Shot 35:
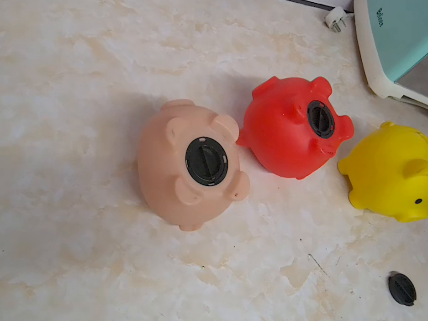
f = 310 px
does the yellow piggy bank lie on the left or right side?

right

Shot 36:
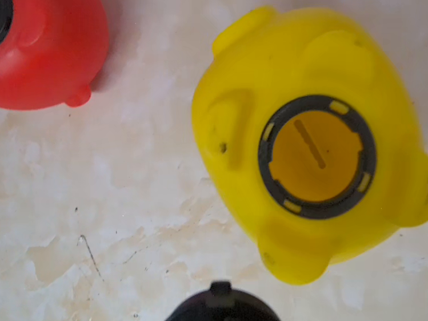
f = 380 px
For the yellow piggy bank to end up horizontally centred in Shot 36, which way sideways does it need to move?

left

